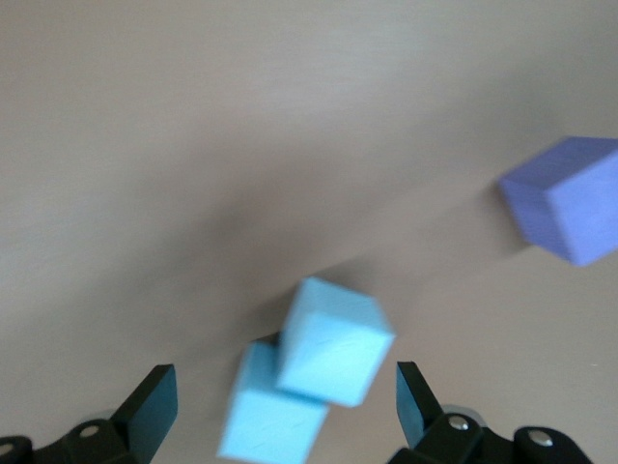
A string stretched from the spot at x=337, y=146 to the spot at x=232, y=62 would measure 91 mm.
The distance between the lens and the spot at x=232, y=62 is 250 mm.
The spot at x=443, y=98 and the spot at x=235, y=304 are 222 mm apart.
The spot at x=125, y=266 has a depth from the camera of 286 mm.
